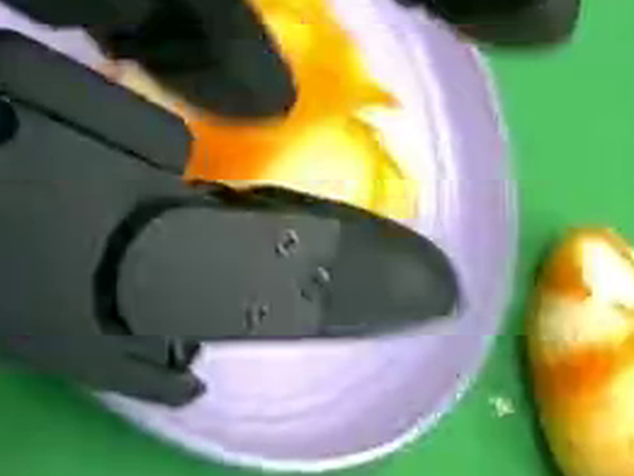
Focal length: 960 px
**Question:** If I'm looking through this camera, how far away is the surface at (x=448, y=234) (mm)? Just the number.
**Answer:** 335

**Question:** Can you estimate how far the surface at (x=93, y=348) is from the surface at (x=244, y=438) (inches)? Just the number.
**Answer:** 5.9

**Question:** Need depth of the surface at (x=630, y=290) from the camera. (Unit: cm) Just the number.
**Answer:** 36.0

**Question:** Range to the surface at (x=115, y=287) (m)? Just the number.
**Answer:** 0.101

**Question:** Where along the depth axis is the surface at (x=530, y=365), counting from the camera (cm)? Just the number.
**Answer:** 35.3

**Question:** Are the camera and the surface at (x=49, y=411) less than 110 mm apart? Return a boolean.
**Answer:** False

